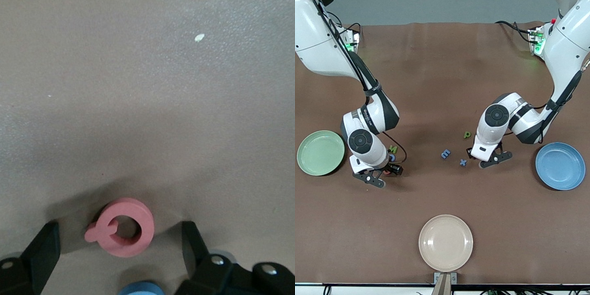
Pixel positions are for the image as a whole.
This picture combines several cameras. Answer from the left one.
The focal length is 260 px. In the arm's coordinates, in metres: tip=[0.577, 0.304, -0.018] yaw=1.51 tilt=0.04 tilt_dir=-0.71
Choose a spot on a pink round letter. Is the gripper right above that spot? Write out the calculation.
Pink round letter: pixel (123, 228)
Going straight down, the gripper lands at: (120, 230)
Error right in the picture ≈ 0.002 m
Error up in the picture ≈ 0.009 m
Picture right, in the arm's axes = (cos(yaw), sin(yaw)) = (cos(1.51), sin(1.51)) = (0.061, 0.998)
Picture up, in the arm's axes = (-sin(yaw), cos(yaw)) = (-0.998, 0.061)
Move = error right × picture right + error up × picture up = 0.002 × (0.061, 0.998) + 0.009 × (-0.998, 0.061) = (-0.009, 0.003) m
New position = tip + move = (0.577, 0.304) + (-0.009, 0.003) = (0.568, 0.307) m
Length of the move = √((-0.009)² + 0.003²) = 0.009 m
Lined up (within 0.02 m)? 0.009 < 0.02, so yes
